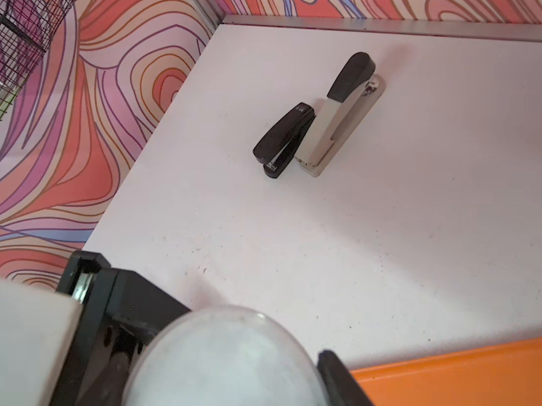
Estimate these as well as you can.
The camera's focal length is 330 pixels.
* **range the orange tray seen at (536, 399) to the surface at (402, 303):** 10.8 centimetres.
* **est. distance the surface at (89, 285) to the surface at (328, 374):** 11.8 centimetres.
* **distance the surface at (307, 133) to the surface at (230, 281):** 21.3 centimetres.
* **depth order the surface at (532, 258) vs the surface at (105, 197) - farther:** The surface at (105, 197).
* **camera proximity the orange tray seen at (536, 399) vs the surface at (307, 133):** The orange tray seen at (536, 399).
